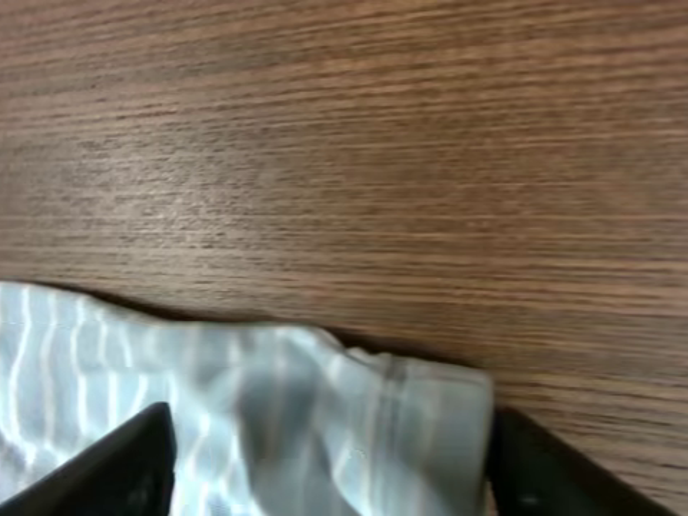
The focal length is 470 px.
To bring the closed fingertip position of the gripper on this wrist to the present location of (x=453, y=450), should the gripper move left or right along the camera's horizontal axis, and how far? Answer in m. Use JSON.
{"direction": "right", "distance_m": 0.023}

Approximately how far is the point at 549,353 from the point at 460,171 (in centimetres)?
4.3

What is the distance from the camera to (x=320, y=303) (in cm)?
10.9

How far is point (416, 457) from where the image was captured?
0.317 feet

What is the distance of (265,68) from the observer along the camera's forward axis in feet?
0.355

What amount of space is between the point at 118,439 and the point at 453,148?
83 millimetres

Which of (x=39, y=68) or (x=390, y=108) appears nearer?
(x=390, y=108)

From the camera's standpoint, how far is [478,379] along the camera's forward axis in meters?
0.100

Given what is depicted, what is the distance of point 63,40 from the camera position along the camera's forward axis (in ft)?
0.399

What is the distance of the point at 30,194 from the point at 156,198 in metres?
0.041

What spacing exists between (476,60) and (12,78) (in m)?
0.124

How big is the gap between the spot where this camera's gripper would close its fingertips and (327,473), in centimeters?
1.7

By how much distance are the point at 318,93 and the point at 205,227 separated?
4.2cm

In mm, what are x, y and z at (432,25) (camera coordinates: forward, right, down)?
(98, 19, -49)

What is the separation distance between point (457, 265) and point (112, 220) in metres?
0.089

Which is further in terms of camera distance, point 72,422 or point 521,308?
point 72,422

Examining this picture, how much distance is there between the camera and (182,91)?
11.4 centimetres

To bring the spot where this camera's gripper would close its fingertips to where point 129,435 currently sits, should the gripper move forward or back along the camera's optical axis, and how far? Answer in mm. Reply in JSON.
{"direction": "back", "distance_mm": 20}

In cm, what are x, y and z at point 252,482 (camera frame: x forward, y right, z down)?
(10.8, -2.1, 5.3)

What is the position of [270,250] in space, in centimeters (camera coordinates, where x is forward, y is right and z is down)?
(11.2, -1.8, -0.2)

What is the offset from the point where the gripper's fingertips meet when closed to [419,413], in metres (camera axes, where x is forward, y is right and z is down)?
(0.003, 0.017, -0.002)

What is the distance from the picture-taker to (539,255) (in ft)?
0.317

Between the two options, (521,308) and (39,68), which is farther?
(39,68)

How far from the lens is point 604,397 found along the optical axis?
0.095 metres

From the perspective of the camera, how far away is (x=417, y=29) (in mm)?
99
